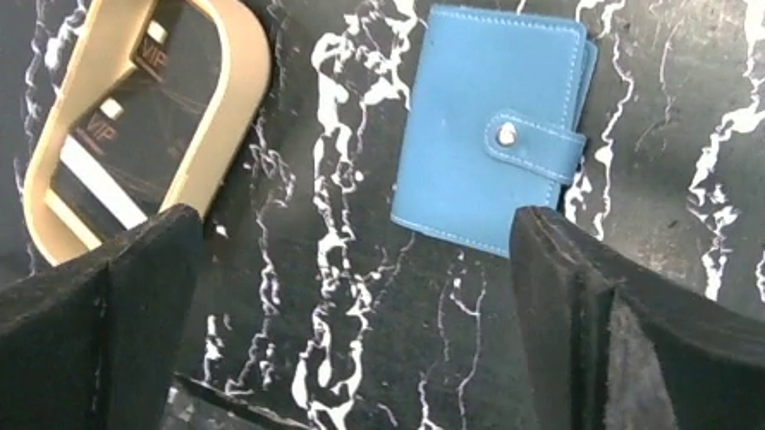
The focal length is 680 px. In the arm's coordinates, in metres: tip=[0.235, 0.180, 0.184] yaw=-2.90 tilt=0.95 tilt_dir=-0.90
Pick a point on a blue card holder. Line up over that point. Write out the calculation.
Blue card holder: at (490, 147)
Going straight down, the gripper lands at: (545, 166)
Gap right in the image ~ -0.024 m
Gap up in the image ~ 0.008 m
Image right, in the arm's axes = (cos(yaw), sin(yaw)) = (cos(-2.90), sin(-2.90)) = (-0.971, -0.239)
Image up, in the arm's axes = (-sin(yaw), cos(yaw)) = (0.239, -0.971)
Move = gap right * image right + gap up * image up = -0.024 * (-0.971, -0.239) + 0.008 * (0.239, -0.971) = (0.025, -0.002) m
Target = tip + move = (0.235, 0.180) + (0.025, -0.002) = (0.260, 0.178) m
Distance to move = sqrt(0.025**2 + (-0.002)**2) = 0.025 m
Lined up to begin with (within 0.02 m)? 0.025 >= 0.02, so no
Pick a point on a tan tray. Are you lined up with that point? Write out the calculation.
Tan tray: at (121, 9)
Going straight down, the gripper lands at: (545, 166)
Gap right in the image ~ -0.236 m
Gap up in the image ~ 0.078 m
Image right, in the arm's axes = (cos(yaw), sin(yaw)) = (cos(-2.90), sin(-2.90)) = (-0.971, -0.239)
Image up, in the arm's axes = (-sin(yaw), cos(yaw)) = (0.239, -0.971)
Move = gap right * image right + gap up * image up = -0.236 * (-0.971, -0.239) + 0.078 * (0.239, -0.971) = (0.248, -0.019) m
Target = tip + move = (0.235, 0.180) + (0.248, -0.019) = (0.483, 0.161) m
Distance to move = sqrt(0.248**2 + (-0.019)**2) = 0.249 m
Lined up (within 0.02 m)? 0.249 >= 0.02, so no
